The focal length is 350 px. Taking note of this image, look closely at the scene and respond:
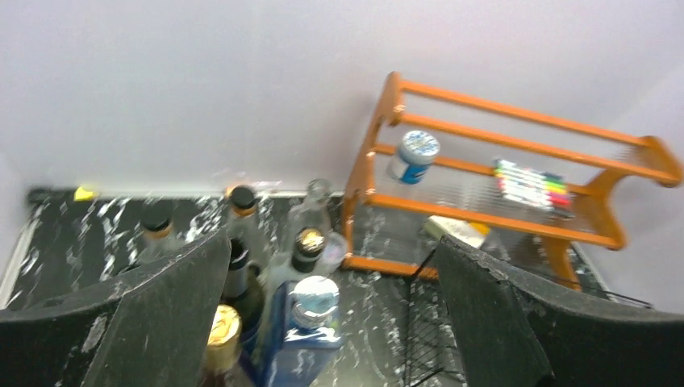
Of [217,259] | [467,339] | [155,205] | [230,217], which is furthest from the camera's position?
[155,205]

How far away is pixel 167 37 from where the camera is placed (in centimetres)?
47.1

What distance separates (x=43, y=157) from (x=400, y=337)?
66.8 centimetres

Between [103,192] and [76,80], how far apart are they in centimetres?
22.0

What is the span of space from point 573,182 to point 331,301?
0.744 m

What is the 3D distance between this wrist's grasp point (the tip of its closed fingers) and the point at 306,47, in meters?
0.447

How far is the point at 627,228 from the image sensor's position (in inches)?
30.10

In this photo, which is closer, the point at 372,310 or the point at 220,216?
the point at 372,310

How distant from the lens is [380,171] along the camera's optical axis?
62.2cm

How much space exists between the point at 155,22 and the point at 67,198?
365 mm

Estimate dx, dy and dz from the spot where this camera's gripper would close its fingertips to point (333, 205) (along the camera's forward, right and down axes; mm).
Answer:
(592, -2, 0)

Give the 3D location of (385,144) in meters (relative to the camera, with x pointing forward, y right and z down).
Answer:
(0.668, 0.096, -0.100)

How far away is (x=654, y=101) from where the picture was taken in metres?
0.723

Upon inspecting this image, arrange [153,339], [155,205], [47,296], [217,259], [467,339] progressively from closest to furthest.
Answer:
[153,339], [467,339], [217,259], [47,296], [155,205]

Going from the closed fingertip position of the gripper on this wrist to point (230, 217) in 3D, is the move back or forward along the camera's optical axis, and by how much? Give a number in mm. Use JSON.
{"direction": "forward", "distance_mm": 257}

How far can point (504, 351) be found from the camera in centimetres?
8.9

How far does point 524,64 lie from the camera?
0.631 metres

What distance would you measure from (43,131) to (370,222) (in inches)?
22.98

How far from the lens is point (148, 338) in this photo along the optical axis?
0.285 ft

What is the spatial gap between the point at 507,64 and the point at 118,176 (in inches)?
28.94

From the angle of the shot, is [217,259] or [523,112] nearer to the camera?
[217,259]

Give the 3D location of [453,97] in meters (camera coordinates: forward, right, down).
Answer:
(0.555, 0.188, -0.158)

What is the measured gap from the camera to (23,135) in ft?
1.751

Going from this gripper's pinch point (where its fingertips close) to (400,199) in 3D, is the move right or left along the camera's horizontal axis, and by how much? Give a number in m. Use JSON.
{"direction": "right", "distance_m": 0.109}

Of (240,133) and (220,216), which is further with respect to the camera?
(220,216)

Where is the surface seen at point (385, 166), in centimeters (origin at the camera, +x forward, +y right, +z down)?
(62.8, 9.0, -5.5)

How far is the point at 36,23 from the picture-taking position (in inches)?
16.79
